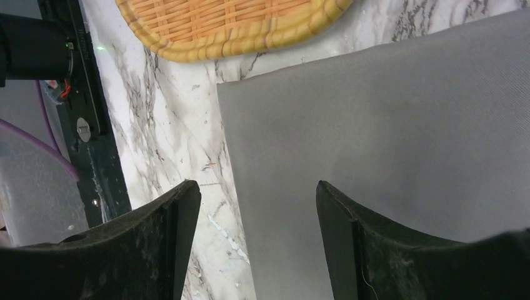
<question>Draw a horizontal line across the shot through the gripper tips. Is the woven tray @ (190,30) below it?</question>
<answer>no</answer>
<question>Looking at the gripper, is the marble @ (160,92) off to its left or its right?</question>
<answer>left</answer>
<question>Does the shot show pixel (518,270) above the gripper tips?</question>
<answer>no</answer>
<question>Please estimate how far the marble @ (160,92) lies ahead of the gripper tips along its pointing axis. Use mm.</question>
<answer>118</answer>
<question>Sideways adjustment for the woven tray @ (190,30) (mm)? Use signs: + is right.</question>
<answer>-49</answer>
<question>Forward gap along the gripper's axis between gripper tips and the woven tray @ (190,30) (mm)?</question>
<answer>109</answer>
